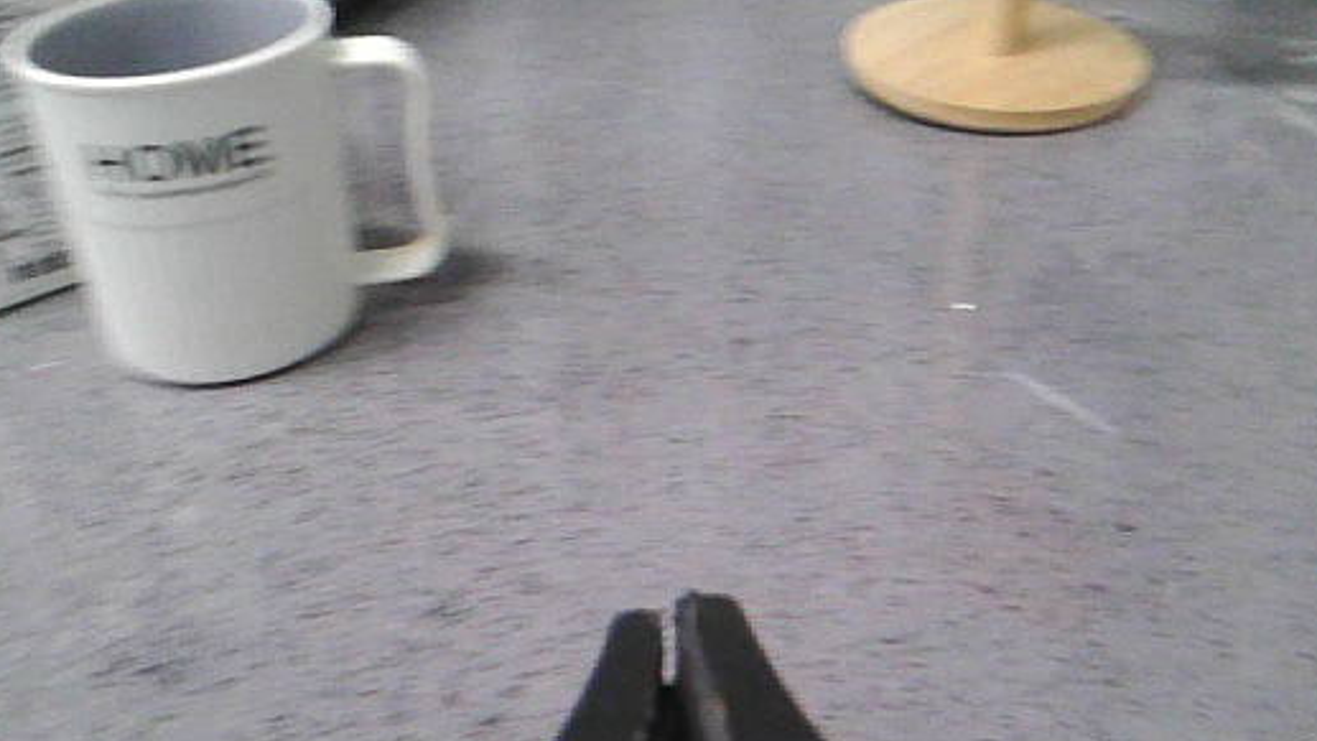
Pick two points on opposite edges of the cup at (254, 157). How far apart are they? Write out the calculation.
Real span ≈ 10.4 cm
Opposite edges: (67, 225), (429, 95)
Span in the image = √((429 - 67)² + (225 - 95)²) = 385 px
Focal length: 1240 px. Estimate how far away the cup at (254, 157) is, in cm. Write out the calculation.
Depth = focal length · real span / span in the image = 1240 · 10.4 / 385 = 33.5 cm
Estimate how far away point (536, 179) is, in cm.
46.9
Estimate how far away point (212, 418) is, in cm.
34.6
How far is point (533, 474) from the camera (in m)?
0.323
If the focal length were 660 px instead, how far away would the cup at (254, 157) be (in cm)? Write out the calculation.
Depth = focal length · real span / span in the image = 660 · 10.4 / 385 = 17.8 cm
